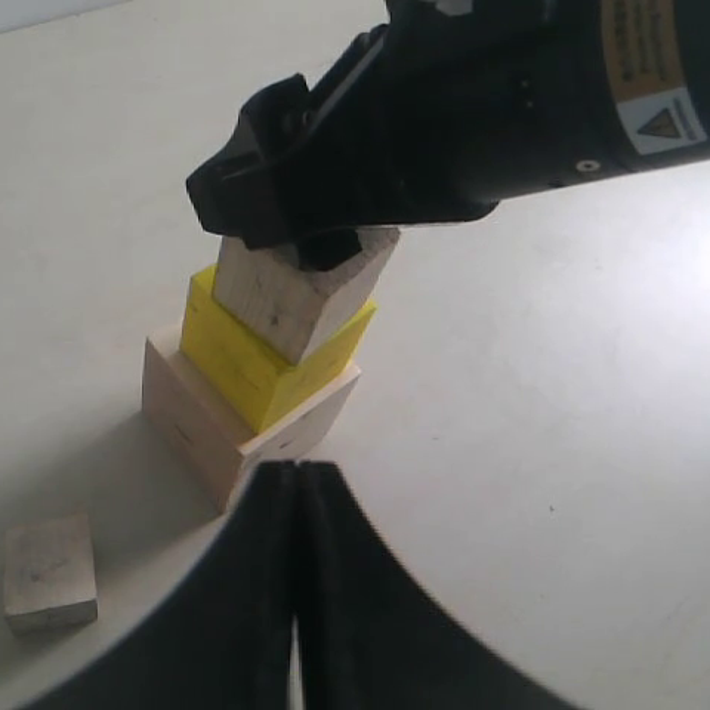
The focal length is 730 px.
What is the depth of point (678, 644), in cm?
41.0
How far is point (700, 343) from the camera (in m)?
0.539
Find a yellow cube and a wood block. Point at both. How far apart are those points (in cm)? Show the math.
Yellow cube: at (255, 377), depth: about 31.5 cm
Wood block: at (51, 592), depth: about 32.8 cm
Difference across the image: about 13.3 cm
Depth difference = 32.8 - 31.5 = 1.3 cm
Total distance = sqrt(difference across the image^2 + depth difference^2) = sqrt(13.3^2 + 1.3^2) = 13.4 cm
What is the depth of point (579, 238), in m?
0.577
